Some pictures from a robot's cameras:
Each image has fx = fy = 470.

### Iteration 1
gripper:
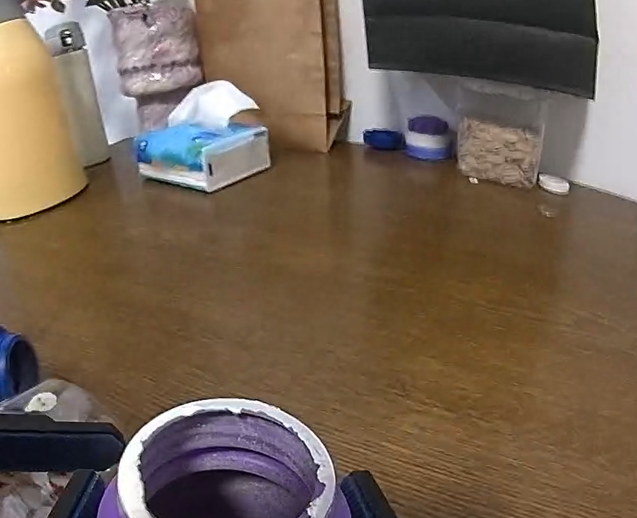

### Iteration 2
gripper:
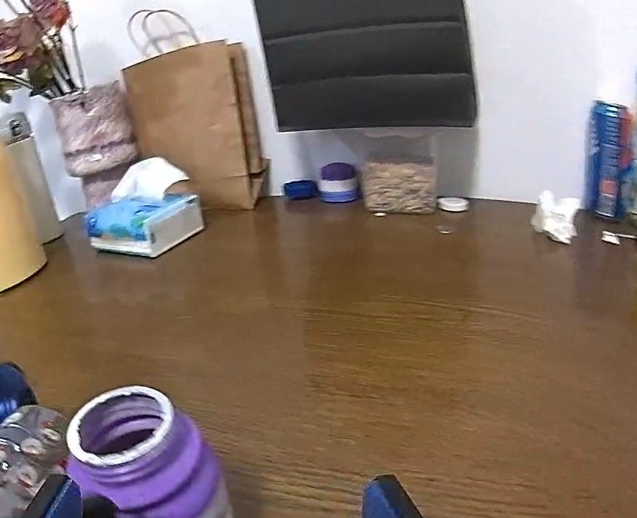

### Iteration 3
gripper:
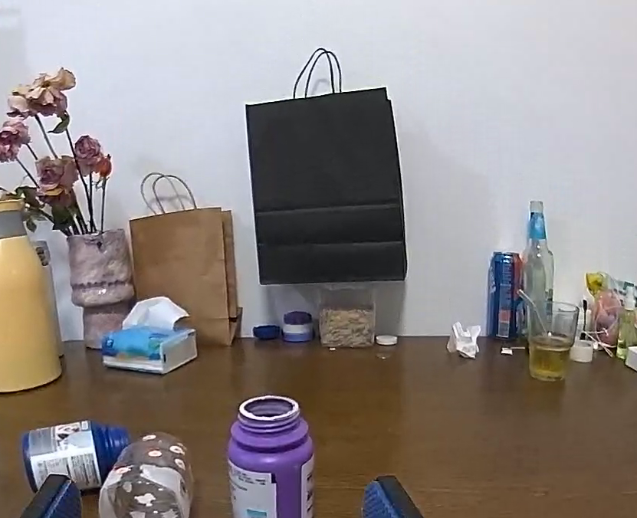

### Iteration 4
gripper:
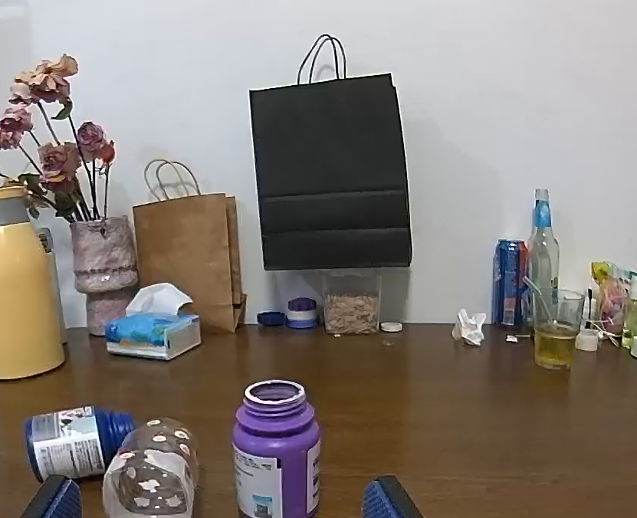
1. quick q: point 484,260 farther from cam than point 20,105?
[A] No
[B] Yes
B
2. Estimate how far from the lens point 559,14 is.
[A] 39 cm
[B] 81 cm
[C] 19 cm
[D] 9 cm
B
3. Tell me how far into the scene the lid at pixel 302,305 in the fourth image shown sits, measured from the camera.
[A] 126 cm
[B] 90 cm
B
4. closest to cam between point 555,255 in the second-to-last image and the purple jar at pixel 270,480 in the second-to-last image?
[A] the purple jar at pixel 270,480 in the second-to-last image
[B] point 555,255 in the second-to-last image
A
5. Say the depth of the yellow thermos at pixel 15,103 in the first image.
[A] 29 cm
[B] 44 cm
B
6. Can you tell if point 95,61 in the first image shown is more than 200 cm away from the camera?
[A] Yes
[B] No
B
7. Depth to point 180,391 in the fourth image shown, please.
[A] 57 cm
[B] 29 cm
A
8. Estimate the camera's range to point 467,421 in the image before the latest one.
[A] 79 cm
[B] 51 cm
B
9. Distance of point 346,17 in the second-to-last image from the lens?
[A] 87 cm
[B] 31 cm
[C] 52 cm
A
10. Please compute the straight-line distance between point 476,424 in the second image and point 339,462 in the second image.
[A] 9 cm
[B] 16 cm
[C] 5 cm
A
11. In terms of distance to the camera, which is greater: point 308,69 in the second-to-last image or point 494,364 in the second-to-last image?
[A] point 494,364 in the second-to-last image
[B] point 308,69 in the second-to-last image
B
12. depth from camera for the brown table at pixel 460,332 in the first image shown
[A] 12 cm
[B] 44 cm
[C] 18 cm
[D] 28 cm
D
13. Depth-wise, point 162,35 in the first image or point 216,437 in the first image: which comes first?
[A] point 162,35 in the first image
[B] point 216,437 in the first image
B
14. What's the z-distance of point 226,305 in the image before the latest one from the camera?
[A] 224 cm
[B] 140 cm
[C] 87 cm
C
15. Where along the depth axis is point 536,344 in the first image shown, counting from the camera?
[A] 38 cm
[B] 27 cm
B
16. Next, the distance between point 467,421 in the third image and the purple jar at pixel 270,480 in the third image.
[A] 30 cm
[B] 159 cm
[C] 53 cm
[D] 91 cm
A
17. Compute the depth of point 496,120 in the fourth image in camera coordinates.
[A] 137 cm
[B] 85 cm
B
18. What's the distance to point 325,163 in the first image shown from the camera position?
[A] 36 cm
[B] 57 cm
B
